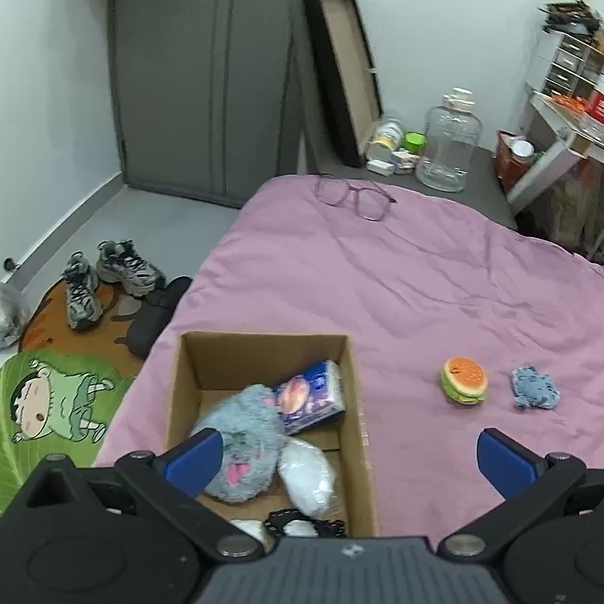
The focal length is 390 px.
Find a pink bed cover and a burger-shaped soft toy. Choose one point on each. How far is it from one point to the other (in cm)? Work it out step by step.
Pink bed cover: at (407, 282), depth ≈ 54.2 cm
Burger-shaped soft toy: at (463, 380), depth ≈ 41.9 cm
Difference across the image ≈ 13.4 cm
Depth difference = 54.2 - 41.9 = 12.3 cm
Distance = sqrt(difference across the image^2 + depth difference^2) = sqrt(13.4^2 + 12.3^2) = 18.2 cm
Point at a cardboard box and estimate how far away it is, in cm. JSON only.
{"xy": [187, 377], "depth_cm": 33.7}
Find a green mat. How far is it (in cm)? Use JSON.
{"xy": [52, 403], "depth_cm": 77.2}
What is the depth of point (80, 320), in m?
0.886
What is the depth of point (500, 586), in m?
0.049
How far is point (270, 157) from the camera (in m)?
1.212
